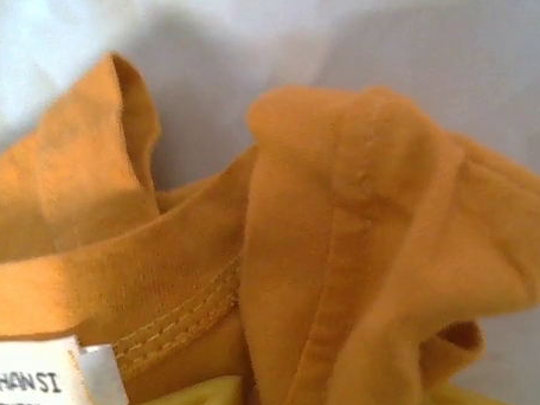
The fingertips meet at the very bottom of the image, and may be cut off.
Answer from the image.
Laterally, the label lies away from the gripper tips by 2 inches to the left.
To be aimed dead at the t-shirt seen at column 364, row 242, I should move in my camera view up.
